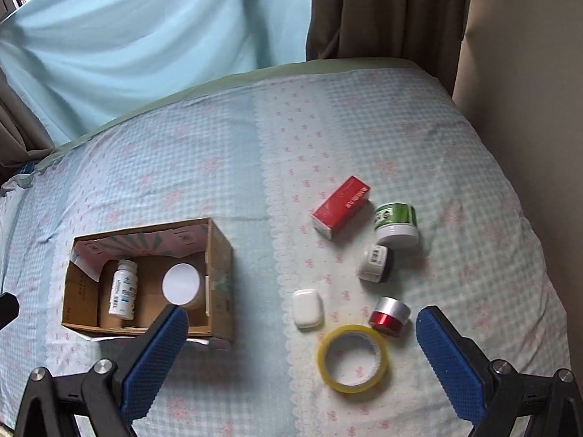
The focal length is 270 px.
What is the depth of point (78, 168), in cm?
62.4
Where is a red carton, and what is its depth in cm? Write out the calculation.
Position in the image: (349, 197)
Opposite edges: (330, 196), (351, 216)
Size in the image = √((351 − 330)² + (216 − 196)²) = 29 px
Actual size ≈ 4.8 cm
Distance from the camera = focal length × actual size ÷ size in the image = 270 × 4.8 ÷ 29 = 44.7 cm
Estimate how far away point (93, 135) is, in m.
0.679
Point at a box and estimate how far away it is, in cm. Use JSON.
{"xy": [197, 242], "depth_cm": 42.7}
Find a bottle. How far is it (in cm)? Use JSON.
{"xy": [123, 288], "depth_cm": 39.8}
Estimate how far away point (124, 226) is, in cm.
50.8
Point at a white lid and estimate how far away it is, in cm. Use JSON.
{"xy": [183, 280], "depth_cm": 39.6}
